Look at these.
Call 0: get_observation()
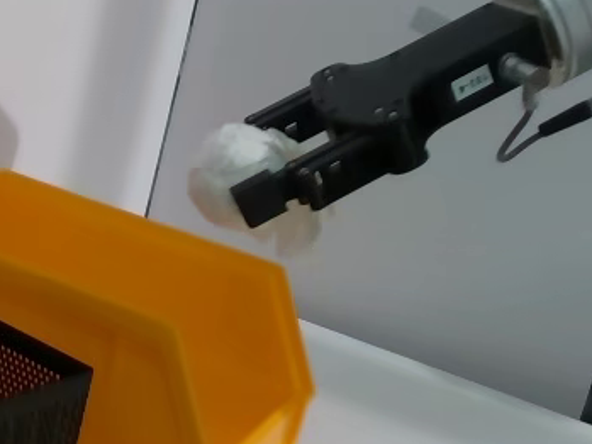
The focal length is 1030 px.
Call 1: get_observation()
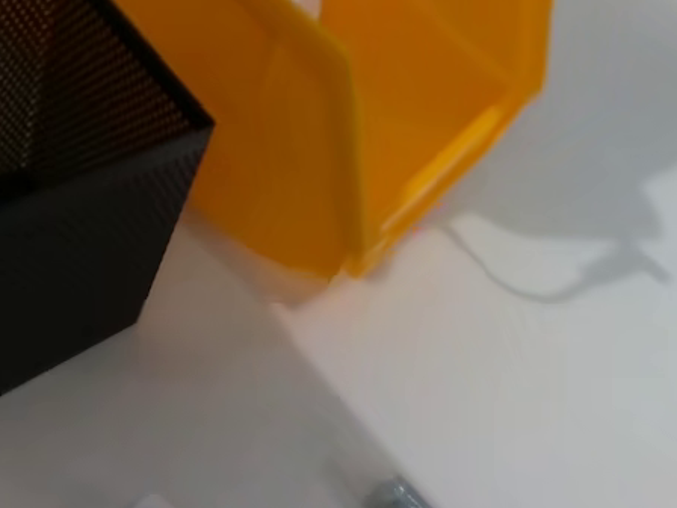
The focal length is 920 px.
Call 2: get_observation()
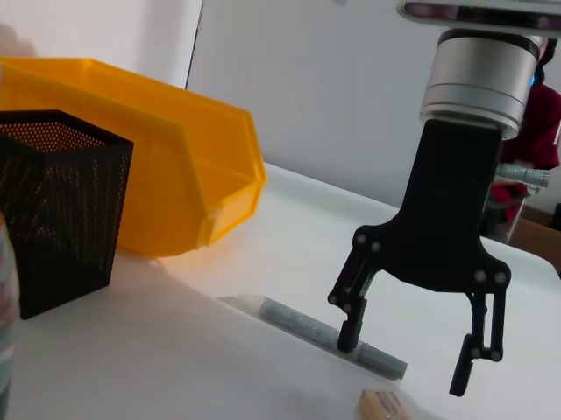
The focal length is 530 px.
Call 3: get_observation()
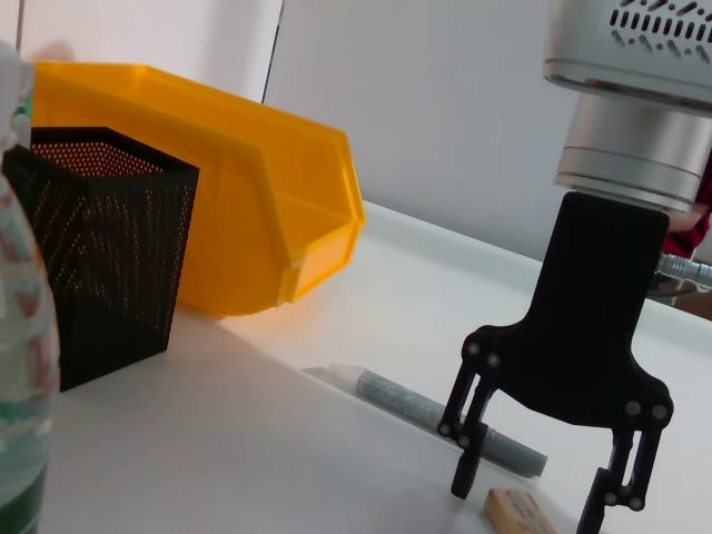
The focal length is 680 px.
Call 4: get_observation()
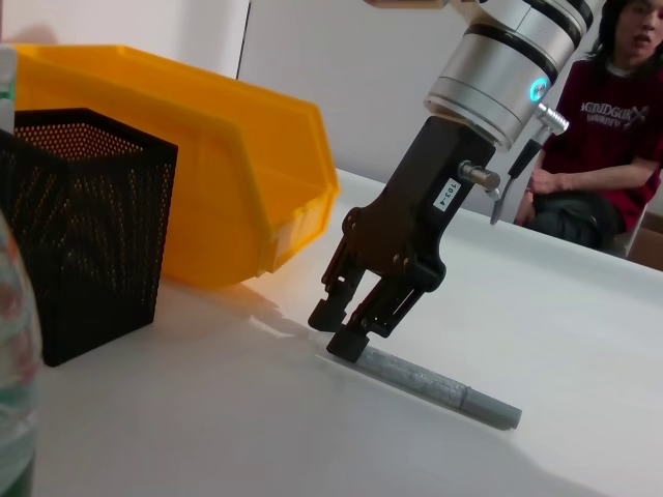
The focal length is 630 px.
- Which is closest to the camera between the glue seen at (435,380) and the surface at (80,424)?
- The surface at (80,424).
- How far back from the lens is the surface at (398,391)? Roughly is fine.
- 0.37 meters.
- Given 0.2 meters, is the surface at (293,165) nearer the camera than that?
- No.
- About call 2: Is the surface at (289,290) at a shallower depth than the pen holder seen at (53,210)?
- No.
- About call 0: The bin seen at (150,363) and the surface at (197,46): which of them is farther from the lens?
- The surface at (197,46).
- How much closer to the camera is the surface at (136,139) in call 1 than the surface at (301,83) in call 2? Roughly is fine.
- 0.54 meters.
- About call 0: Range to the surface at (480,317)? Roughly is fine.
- 0.85 meters.
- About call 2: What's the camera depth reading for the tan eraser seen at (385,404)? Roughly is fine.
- 0.32 meters.
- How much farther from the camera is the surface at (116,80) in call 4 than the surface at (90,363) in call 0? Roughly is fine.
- 0.09 meters.
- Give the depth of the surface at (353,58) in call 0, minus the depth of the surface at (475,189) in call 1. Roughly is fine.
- 0.41 meters.
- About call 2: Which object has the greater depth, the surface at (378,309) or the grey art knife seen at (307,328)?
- The surface at (378,309).
